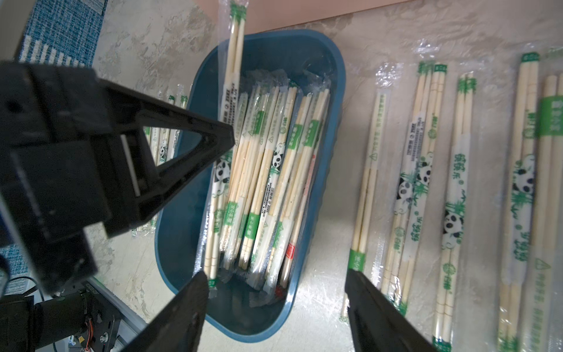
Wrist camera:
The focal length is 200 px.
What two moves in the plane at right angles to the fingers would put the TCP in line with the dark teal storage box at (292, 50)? 0.012 m right and 0.102 m up.
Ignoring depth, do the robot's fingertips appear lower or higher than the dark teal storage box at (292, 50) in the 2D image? Lower.
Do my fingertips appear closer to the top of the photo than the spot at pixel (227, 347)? Yes.
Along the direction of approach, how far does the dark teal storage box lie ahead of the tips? ~0.155 m.
